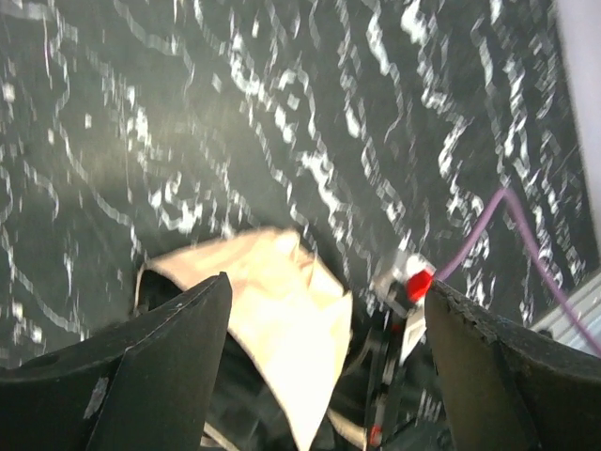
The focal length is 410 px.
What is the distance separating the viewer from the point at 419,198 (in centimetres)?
44.0

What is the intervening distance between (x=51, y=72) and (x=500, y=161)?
1.513 ft

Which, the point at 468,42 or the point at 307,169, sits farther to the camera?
the point at 468,42

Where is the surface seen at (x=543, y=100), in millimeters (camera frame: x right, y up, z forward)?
(316, 163, 504)

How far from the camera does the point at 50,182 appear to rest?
30.7 cm

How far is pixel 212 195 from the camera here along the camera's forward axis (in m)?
0.353

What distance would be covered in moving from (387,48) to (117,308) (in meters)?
0.346

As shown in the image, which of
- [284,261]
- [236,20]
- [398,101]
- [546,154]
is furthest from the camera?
[546,154]

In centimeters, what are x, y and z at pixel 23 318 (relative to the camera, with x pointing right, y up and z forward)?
(-20.2, -6.8, 30.8)

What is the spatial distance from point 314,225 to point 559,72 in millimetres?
404

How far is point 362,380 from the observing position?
338mm

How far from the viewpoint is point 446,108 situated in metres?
0.443

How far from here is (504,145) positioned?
484mm

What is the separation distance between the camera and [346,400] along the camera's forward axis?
1.169ft

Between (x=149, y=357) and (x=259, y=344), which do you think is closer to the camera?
(x=149, y=357)

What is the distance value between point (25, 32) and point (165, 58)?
0.296ft

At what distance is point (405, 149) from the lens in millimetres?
426

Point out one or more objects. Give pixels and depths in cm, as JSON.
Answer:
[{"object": "umbrella", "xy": [279, 301], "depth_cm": 26.0}]
